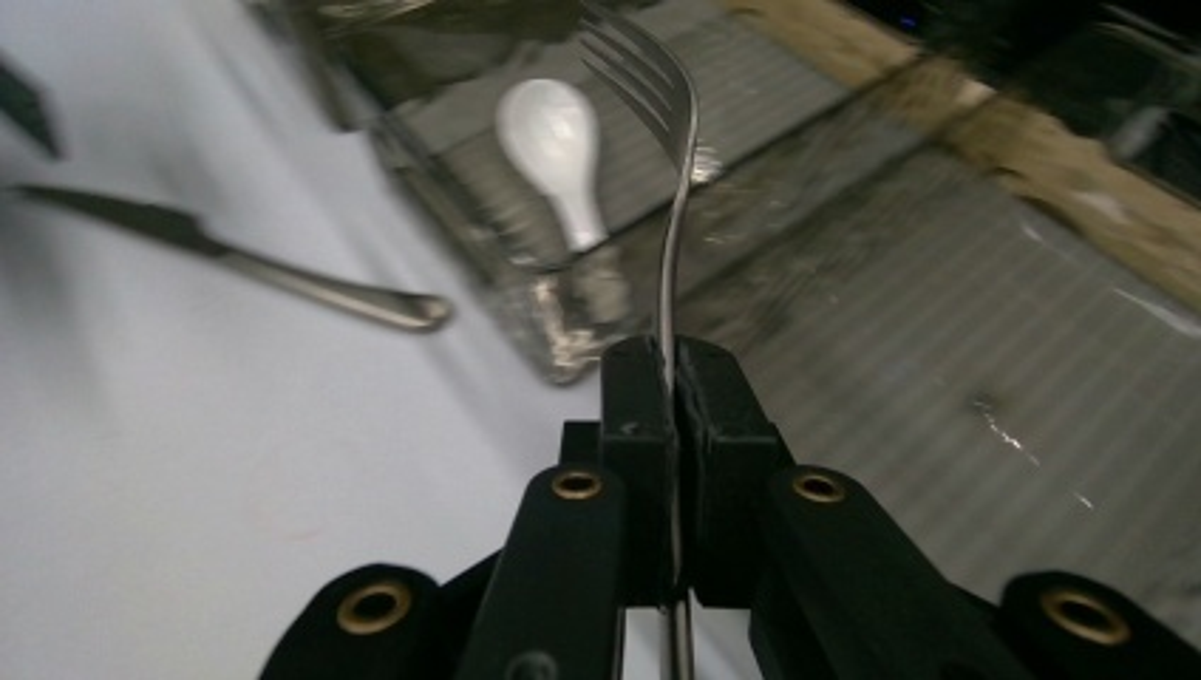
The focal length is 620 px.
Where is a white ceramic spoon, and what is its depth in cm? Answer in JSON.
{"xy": [556, 140], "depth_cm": 29.5}
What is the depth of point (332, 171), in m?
0.31
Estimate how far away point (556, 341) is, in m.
0.22
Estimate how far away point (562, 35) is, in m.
0.36
